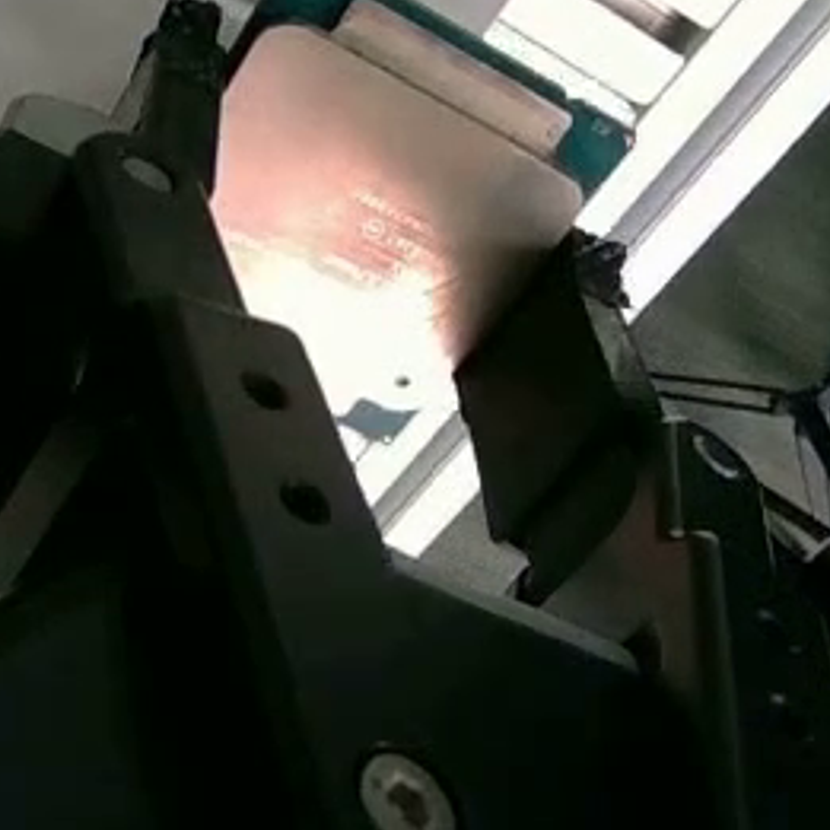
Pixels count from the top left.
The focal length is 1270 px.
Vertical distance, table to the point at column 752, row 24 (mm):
0
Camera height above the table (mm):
276
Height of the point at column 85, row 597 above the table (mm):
224
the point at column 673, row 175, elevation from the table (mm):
0
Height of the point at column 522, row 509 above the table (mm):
177
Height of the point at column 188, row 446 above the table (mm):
216
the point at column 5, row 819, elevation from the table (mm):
240
